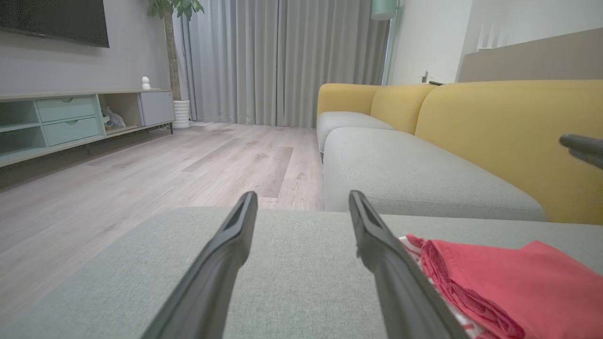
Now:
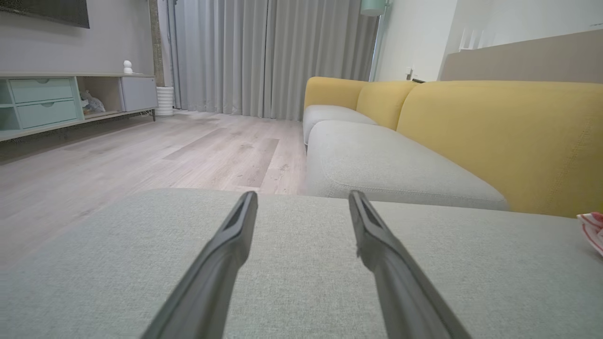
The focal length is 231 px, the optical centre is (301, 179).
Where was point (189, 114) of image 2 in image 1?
[205, 126]
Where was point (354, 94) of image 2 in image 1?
[367, 99]
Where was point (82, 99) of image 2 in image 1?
[103, 115]
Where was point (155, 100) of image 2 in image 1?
[172, 113]
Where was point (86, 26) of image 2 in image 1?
[106, 46]
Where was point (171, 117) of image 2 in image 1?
[188, 129]
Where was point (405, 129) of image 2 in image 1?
[424, 133]
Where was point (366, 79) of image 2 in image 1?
[379, 83]
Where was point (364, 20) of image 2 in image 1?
[375, 24]
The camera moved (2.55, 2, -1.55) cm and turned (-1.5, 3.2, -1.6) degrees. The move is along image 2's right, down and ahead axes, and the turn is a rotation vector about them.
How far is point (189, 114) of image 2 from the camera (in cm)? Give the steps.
Same point in image 1: (205, 126)
Lens distortion: small
Corrected for the turn = (205, 126) rotated by (1.5, -3.2, 1.6) degrees = (190, 115)
Disparity in x = 190 - 189 = 1 px, too small to triangulate
Estimated depth ~ 316.5 cm
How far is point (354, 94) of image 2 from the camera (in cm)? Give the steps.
Same point in image 1: (367, 99)
Lens distortion: small
Corrected for the turn = (367, 99) rotated by (1.5, -3.2, 1.6) degrees = (356, 95)
Disparity in x = 356 - 354 = 2 px, too small to triangulate
Estimated depth ~ 265.0 cm
